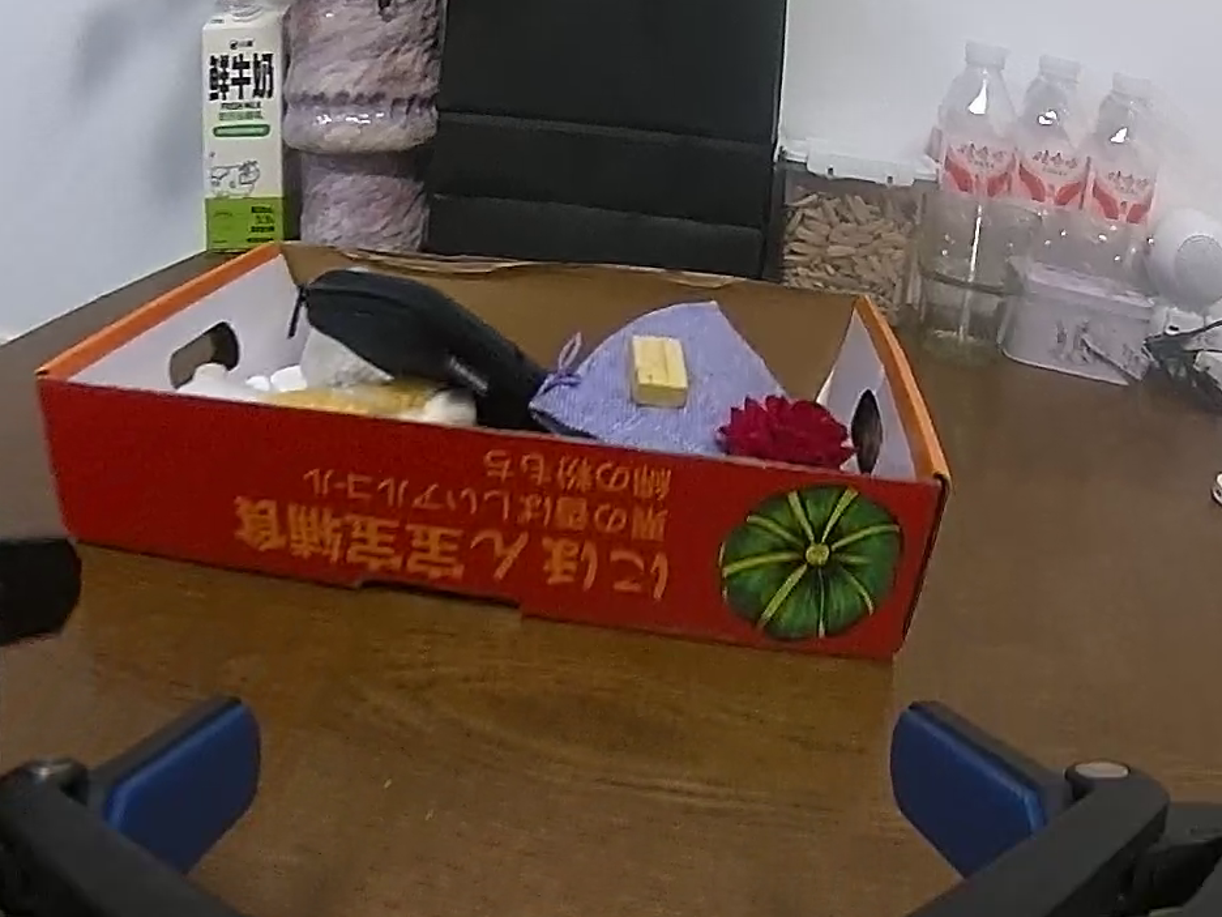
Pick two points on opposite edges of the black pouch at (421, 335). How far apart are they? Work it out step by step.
Physical size ≈ 10.3 cm
Edge pixels: (314, 279), (532, 394)
Size in the image = sqrt((532 - 314)^2 + (394 - 279)^2) = 246 px
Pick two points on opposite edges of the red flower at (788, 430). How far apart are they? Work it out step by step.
Physical size ≈ 5.2 cm
Edge pixels: (726, 421), (853, 440)
Size in the image = sqrt((853 - 726)^2 + (440 - 421)^2) = 128 px
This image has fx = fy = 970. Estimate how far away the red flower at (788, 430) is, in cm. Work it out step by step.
Distance = focal length * physical size / size in the image = 970 * 5.2 / 128 = 39.4 cm
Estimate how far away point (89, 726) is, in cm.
27.4
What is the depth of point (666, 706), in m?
0.309
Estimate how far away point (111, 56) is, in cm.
87.9
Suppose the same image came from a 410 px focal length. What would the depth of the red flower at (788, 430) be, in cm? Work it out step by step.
Distance = focal length * physical size / size in the image = 410 * 5.2 / 128 = 16.7 cm
